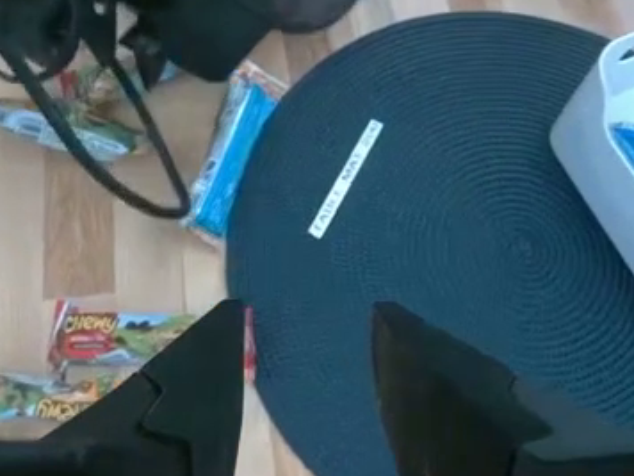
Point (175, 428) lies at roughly 0.06 meters from the camera.
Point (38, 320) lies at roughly 0.35 meters from the camera.
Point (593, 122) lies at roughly 0.37 meters from the camera.
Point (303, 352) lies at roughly 0.36 meters from the camera.
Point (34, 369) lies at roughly 0.34 meters from the camera.
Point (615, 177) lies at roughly 0.37 meters from the camera.
